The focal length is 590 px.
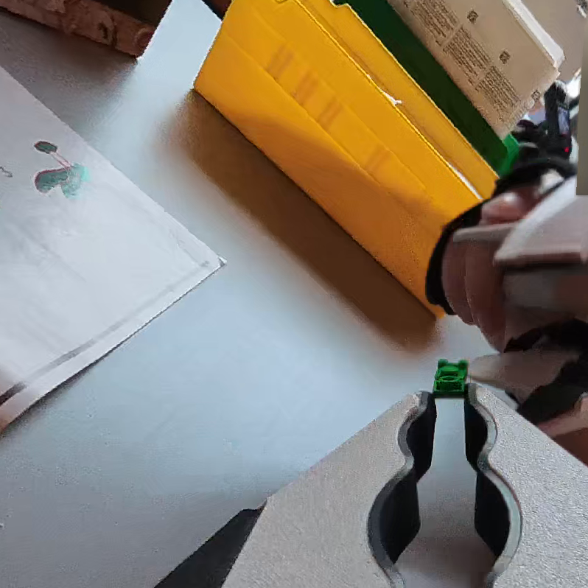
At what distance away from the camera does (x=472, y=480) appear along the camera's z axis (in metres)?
0.379

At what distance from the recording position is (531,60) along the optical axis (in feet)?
2.444

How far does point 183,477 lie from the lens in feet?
0.786

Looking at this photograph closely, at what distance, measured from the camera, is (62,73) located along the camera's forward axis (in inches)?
16.56

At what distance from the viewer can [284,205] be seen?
50.2 centimetres

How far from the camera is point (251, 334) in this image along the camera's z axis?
1.127ft

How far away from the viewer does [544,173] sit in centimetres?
24.9

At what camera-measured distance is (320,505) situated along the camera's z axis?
93 millimetres

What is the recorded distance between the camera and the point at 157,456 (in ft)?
0.790
